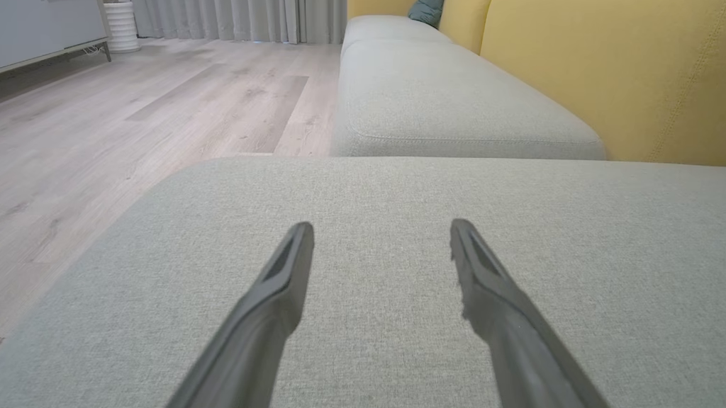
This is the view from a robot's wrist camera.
depth to the spot at (339, 296)	0.27 m
the spot at (241, 365) depth	0.06 m
camera distance the spot at (214, 35) minus the spot at (121, 144)	2.14 m
